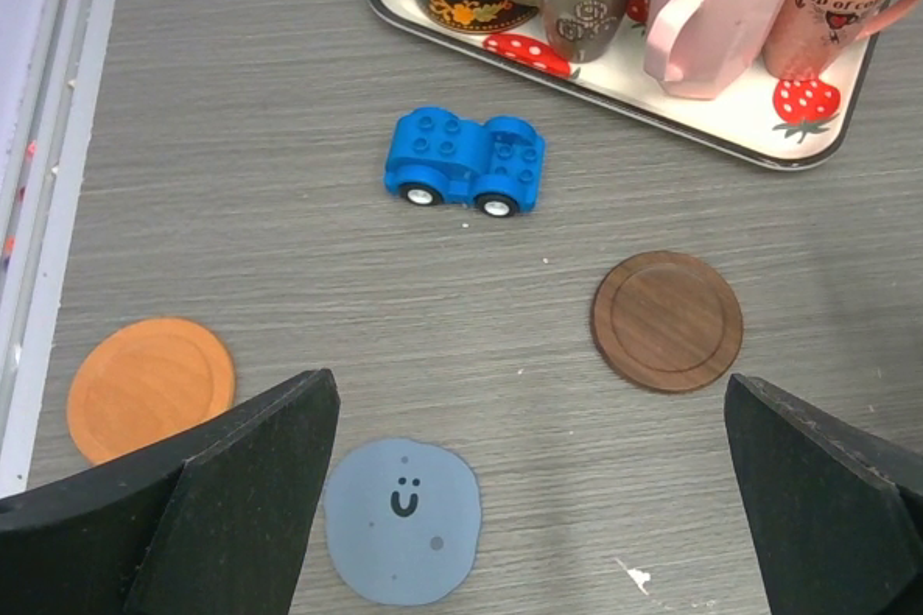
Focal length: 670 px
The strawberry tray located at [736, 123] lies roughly 36.4 centimetres from the fingertips.
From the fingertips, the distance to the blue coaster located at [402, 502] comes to 23.6 centimetres.
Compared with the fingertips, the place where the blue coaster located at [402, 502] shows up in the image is lower.
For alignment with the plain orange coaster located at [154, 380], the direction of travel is left.
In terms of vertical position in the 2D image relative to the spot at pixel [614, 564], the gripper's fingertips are further up.
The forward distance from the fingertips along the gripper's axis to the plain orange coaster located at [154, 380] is 12.7 centimetres.
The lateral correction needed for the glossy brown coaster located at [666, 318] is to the right.
